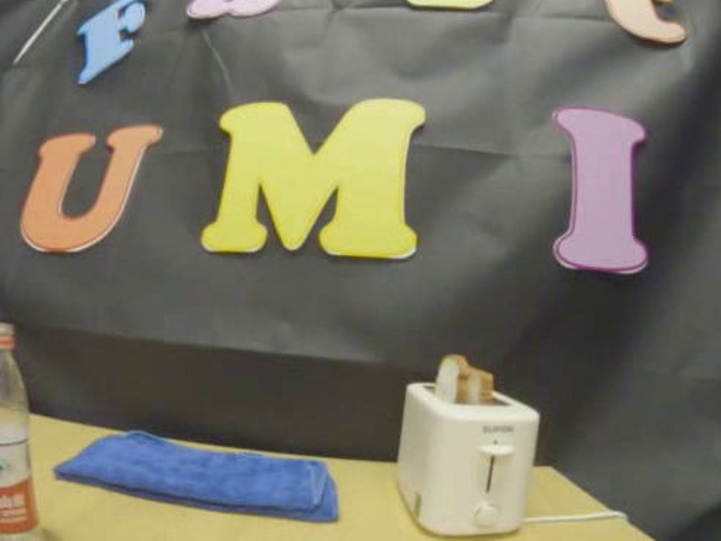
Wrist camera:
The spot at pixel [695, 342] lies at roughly 59.4 centimeters from the camera.
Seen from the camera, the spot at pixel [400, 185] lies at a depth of 75.7 centimeters.
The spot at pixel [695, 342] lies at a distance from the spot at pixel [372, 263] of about 53.5 centimeters.
